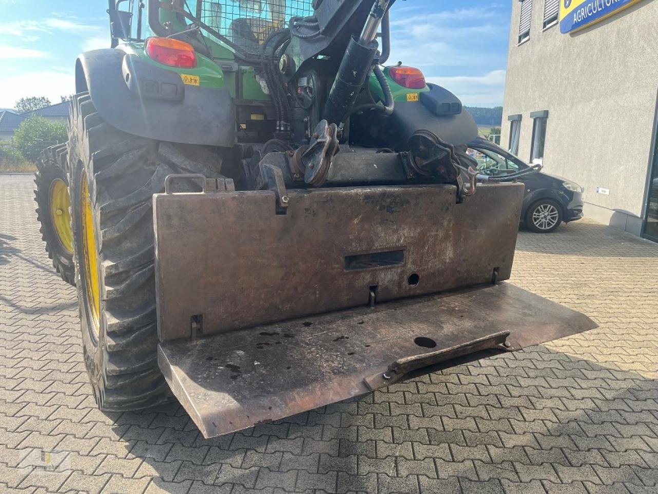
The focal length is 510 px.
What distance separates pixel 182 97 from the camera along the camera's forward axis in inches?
112

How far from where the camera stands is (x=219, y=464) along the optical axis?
8.77ft

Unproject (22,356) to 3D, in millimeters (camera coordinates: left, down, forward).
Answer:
(2324, 830, 3878)

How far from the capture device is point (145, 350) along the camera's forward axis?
2.56 meters

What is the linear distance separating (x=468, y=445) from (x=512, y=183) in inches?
65.2

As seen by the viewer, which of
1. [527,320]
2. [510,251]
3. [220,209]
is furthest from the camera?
[510,251]

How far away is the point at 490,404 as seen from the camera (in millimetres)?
3352

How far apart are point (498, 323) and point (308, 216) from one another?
1.23 meters

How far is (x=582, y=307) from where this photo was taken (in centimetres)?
540

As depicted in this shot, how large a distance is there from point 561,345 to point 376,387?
2753mm

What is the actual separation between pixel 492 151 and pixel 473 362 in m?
6.61

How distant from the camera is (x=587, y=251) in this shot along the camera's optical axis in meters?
8.29

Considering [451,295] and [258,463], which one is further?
[451,295]

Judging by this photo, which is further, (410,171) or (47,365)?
(47,365)

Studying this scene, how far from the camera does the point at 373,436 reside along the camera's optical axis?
116 inches

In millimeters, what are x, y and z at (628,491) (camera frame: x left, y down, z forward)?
(-1486, 1210, 2540)

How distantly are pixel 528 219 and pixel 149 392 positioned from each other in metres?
8.67

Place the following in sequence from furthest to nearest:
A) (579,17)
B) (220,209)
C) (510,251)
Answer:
1. (579,17)
2. (510,251)
3. (220,209)

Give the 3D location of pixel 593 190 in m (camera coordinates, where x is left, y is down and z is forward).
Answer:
(-5.84, -1.25, 11.31)

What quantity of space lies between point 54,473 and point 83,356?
1.33 m

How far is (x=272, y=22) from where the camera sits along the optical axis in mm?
3900

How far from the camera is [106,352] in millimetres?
2566

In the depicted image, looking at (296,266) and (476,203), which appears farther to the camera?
(476,203)
